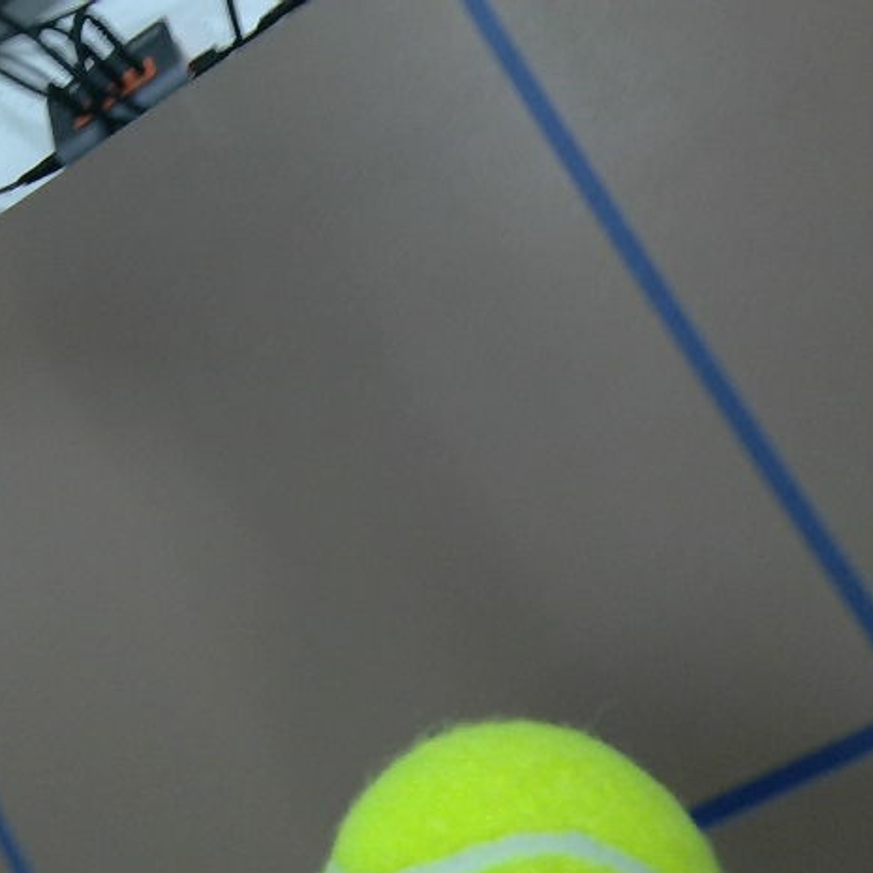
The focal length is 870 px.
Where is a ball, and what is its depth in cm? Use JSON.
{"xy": [519, 808], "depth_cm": 13.0}
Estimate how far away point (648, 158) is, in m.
0.358
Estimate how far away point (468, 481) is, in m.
0.363
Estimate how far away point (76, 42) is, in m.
0.455
